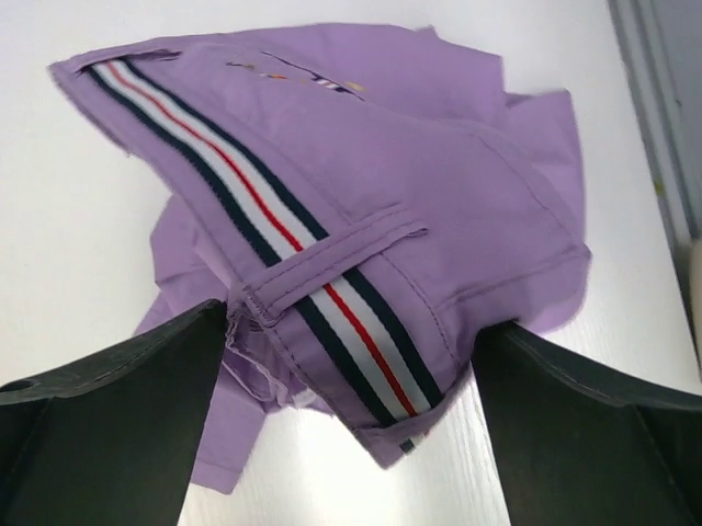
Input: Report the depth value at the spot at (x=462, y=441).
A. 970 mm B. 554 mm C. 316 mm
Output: C
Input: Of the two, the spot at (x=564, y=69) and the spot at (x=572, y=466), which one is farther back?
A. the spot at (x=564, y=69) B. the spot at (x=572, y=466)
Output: A
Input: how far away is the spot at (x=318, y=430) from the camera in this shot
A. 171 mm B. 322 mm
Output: B
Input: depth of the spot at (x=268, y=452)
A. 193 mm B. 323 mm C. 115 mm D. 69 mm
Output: B
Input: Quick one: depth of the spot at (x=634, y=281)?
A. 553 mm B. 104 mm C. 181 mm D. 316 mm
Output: D
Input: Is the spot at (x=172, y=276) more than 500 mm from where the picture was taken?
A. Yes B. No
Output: B
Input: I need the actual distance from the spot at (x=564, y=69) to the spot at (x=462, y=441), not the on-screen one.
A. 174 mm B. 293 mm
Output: B
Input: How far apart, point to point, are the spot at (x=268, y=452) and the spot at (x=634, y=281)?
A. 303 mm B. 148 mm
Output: A
